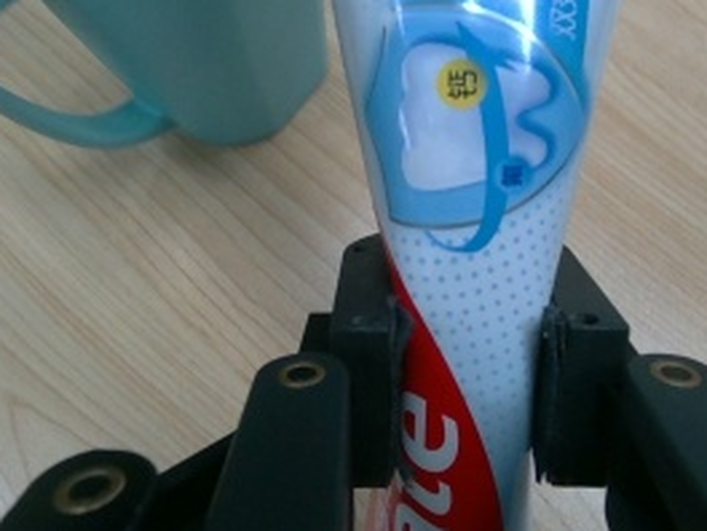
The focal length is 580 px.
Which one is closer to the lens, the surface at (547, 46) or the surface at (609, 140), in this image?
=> the surface at (547, 46)
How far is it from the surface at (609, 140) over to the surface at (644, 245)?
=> 0.041 metres
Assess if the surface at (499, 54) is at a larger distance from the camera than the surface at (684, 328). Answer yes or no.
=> no
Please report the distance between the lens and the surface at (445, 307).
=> 0.075 metres
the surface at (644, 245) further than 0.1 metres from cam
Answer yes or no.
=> yes
